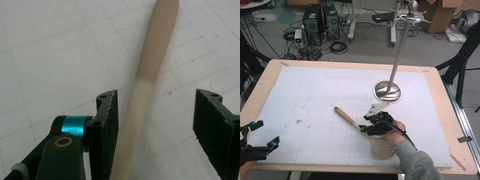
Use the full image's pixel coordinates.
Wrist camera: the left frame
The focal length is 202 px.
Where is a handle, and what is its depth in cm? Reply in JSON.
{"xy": [150, 58], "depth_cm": 16.9}
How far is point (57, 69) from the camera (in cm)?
16.9
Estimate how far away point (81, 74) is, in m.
0.17
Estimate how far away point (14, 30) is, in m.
0.19
